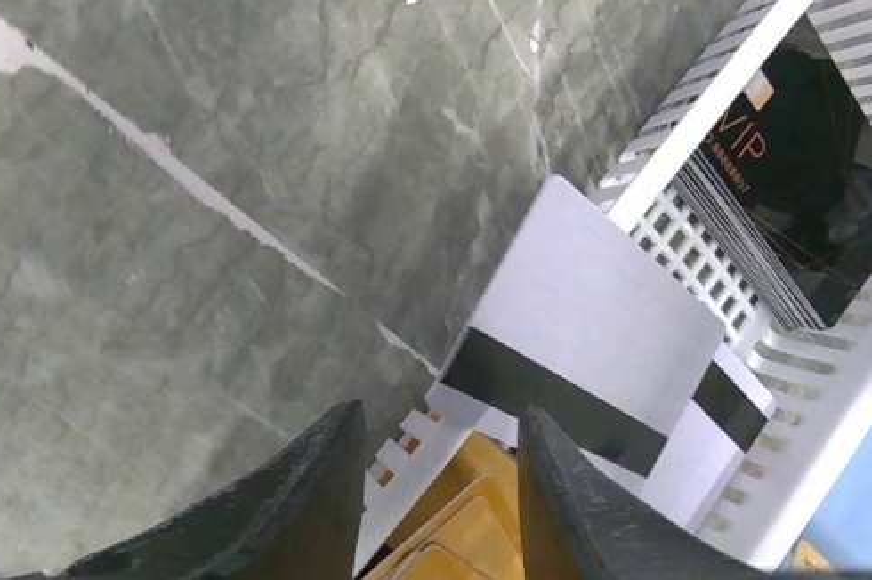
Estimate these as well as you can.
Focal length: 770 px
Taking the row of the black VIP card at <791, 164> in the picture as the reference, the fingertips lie below it.
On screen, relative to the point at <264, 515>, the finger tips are higher.
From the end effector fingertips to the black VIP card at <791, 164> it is 5.4 inches.
